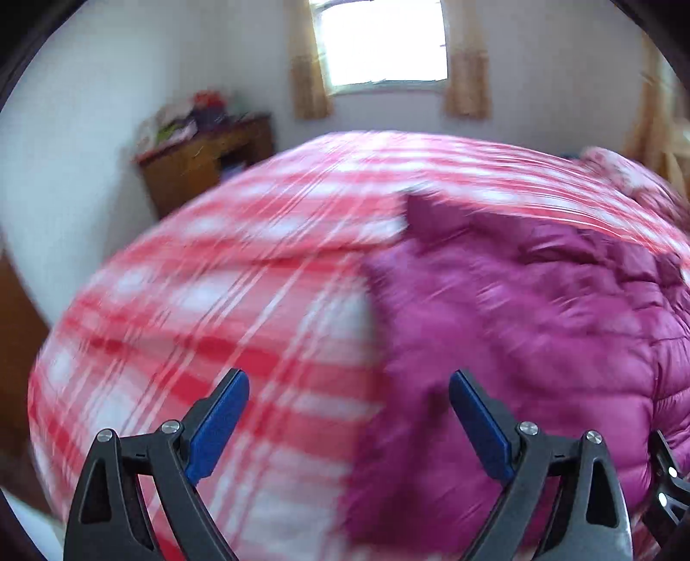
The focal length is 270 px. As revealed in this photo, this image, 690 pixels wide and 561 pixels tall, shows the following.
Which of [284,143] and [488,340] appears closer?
[488,340]

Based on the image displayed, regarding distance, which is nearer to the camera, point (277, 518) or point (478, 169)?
point (277, 518)

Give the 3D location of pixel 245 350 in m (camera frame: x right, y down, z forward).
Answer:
(-0.077, 0.040, 0.189)

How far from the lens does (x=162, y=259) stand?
0.323 m

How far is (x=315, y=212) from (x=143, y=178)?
1.932 meters

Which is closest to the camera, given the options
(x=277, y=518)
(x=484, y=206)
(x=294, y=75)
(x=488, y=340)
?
(x=277, y=518)

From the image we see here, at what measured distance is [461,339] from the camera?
0.442ft

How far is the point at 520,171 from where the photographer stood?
21.88 inches

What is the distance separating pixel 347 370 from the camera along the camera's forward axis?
171mm

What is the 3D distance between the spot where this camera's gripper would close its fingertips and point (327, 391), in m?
0.040

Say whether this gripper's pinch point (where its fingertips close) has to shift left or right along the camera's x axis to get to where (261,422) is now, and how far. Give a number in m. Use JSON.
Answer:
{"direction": "left", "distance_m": 0.052}

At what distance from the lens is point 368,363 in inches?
6.87

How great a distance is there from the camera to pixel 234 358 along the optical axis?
0.183 m

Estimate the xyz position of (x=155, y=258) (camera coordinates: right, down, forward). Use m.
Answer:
(-0.295, -0.059, 0.329)

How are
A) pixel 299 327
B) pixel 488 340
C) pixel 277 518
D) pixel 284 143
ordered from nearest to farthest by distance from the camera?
1. pixel 277 518
2. pixel 488 340
3. pixel 299 327
4. pixel 284 143

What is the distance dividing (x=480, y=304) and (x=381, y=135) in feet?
3.879

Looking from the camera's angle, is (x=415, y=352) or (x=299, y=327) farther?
(x=299, y=327)

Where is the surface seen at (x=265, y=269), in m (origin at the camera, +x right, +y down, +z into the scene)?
(-0.087, -0.029, 0.272)

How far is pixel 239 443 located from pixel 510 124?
2352mm

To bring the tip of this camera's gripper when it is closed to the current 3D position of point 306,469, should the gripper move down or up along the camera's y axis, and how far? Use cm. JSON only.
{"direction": "down", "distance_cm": 5.9}

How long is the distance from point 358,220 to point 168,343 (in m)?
0.275

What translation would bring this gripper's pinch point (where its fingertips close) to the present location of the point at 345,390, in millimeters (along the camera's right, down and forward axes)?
(-1, 23, 29)

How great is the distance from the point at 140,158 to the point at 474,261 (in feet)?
6.953

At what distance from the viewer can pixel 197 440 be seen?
61mm

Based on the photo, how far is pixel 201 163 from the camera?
4.681ft

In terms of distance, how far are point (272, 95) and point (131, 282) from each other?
241.5 cm

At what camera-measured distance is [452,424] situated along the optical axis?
0.325ft
